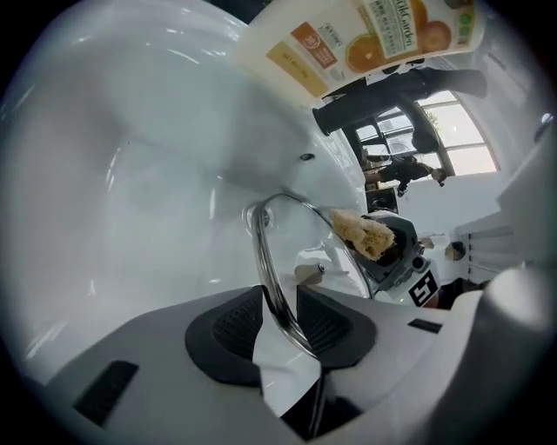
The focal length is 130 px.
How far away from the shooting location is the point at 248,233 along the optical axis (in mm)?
175

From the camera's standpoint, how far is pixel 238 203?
0.170 m

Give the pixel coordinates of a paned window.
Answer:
(466, 130)

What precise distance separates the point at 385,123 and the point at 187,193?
215.45 inches

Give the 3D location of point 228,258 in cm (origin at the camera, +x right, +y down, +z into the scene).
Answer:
(-6.2, 4.4, 15.1)

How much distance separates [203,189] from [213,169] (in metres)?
0.030

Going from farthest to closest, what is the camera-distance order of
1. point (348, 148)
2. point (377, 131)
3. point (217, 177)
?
point (377, 131) → point (348, 148) → point (217, 177)

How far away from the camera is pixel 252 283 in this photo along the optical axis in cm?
16.3

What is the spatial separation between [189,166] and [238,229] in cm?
10.6

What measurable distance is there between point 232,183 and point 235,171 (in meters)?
0.017

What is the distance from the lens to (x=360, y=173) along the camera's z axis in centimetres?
35.7

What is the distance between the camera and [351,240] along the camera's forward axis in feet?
0.474

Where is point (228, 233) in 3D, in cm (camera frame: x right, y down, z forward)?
(-6.3, 1.4, 15.6)

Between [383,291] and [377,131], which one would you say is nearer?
[383,291]

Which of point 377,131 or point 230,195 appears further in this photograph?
point 377,131

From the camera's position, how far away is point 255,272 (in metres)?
0.169

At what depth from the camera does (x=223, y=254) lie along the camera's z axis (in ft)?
0.486

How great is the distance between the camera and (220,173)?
0.158 meters
